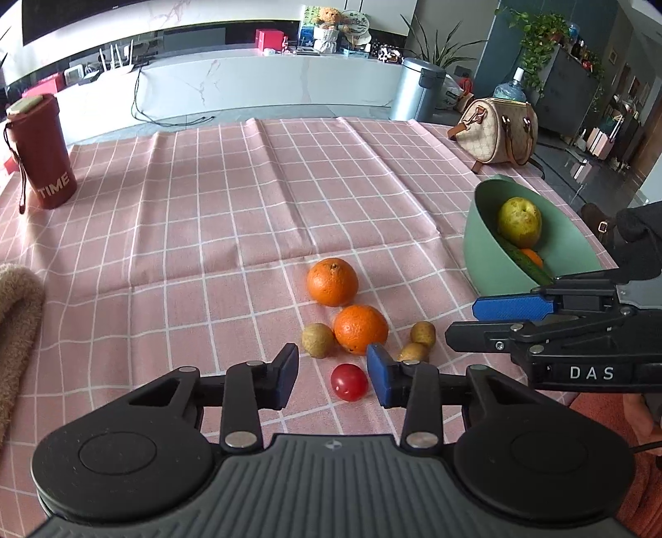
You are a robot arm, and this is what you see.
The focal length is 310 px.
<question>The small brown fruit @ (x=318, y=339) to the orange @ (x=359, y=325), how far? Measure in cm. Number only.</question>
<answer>3.3</answer>
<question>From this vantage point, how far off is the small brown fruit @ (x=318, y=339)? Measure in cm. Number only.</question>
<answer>23.1</answer>
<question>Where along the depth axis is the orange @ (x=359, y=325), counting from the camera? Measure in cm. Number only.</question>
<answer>22.5</answer>
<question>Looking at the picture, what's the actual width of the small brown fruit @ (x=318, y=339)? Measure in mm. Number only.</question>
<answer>25</answer>
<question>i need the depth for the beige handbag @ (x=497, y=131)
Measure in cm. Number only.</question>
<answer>47.6</answer>
